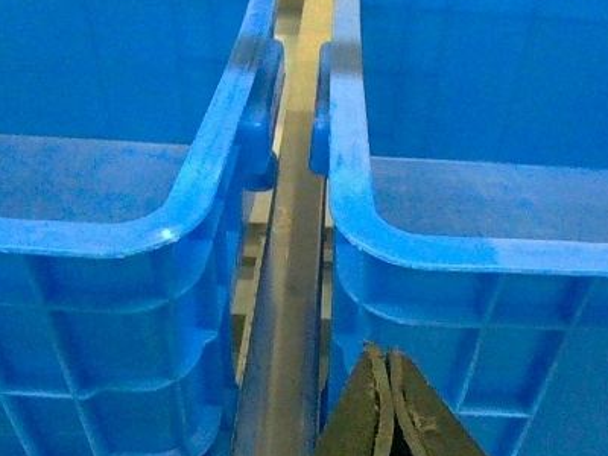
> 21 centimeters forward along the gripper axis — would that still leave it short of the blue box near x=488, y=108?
Yes
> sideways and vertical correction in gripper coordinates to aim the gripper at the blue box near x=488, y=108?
It's 11.4 centimeters right and 8.8 centimeters down in the gripper's frame.
